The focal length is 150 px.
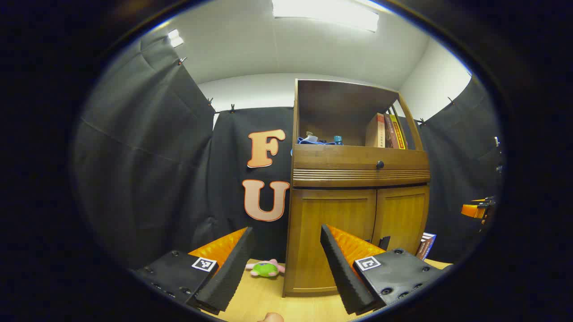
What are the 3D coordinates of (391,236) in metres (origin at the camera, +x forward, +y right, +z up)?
(0.348, 0.387, -0.307)

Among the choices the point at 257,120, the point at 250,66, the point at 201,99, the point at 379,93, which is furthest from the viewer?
the point at 250,66

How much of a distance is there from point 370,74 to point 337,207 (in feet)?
9.118

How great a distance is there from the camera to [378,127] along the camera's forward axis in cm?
61.8

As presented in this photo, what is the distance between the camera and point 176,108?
1.972 ft

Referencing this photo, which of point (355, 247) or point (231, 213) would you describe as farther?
point (231, 213)

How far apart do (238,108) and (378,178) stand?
1.364 m

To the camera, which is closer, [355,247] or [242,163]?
[355,247]

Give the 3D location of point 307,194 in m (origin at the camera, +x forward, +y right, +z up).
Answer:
(0.419, 0.064, -0.109)

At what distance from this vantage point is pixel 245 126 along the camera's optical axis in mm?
1140

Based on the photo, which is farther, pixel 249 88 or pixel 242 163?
pixel 249 88

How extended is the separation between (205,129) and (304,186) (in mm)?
937

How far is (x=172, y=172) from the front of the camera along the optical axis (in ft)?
1.966

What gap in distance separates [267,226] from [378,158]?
0.825m

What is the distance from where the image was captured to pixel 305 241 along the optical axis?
14.78 inches

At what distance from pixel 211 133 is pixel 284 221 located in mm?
950

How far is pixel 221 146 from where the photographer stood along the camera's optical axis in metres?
1.051

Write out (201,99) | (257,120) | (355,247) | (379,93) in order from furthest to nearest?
(257,120), (201,99), (379,93), (355,247)

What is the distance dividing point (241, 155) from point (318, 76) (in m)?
2.166

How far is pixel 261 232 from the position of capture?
0.887 meters

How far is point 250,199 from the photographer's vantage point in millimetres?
938

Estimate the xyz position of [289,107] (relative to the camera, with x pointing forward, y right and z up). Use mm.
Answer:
(1196, 30, 571)

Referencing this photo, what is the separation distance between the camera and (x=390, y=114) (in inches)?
24.67
